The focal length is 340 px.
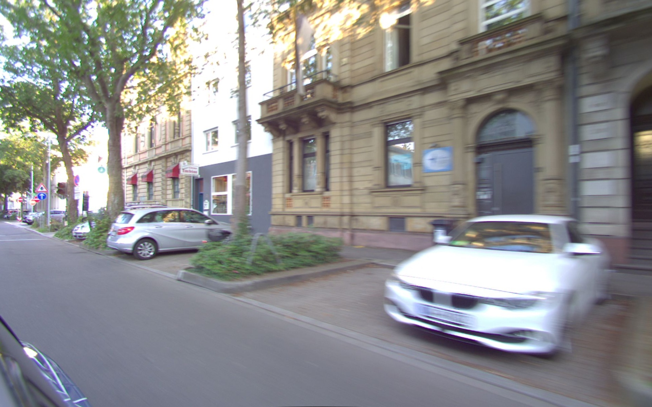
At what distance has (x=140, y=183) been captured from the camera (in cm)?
2792

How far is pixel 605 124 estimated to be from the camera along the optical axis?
724 cm

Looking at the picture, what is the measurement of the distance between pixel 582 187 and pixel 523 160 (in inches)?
58.2

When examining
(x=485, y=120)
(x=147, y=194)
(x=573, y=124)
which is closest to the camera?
(x=573, y=124)

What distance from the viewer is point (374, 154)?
11.8 m

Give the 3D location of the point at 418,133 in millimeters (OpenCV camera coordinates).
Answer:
(3064, -2082, 10592)

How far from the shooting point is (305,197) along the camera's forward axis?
1399 cm

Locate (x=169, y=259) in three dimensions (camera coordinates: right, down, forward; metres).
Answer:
(-4.61, 1.69, 10.33)

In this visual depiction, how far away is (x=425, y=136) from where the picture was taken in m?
10.5

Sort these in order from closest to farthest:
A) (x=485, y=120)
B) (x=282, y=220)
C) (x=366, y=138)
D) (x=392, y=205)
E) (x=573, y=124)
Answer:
(x=573, y=124) → (x=485, y=120) → (x=392, y=205) → (x=366, y=138) → (x=282, y=220)

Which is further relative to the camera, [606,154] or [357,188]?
[357,188]

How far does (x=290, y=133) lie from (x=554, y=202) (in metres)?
9.85

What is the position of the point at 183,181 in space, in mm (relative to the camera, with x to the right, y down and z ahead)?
(-9017, -1322, 22265)

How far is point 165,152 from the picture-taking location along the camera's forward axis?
24.3m

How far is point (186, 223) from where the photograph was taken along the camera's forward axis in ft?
36.3

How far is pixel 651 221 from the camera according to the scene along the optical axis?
7.64 meters

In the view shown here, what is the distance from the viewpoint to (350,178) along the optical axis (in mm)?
12403

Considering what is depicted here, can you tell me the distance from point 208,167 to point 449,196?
14.7 m

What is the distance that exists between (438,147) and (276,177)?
24.5 feet

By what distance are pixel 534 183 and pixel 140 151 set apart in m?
28.5

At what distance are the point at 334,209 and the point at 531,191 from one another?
250 inches

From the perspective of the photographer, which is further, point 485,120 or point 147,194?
point 147,194

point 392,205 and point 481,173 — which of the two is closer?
point 481,173
